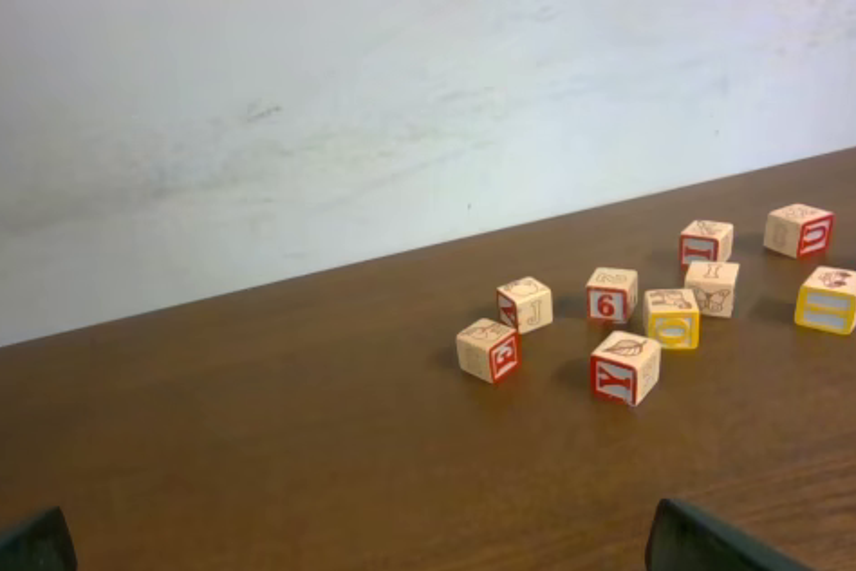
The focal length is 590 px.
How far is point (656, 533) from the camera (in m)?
0.09
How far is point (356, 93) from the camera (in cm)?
55.4
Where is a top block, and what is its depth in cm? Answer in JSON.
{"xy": [799, 226], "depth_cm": 44.9}
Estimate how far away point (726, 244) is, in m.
0.47
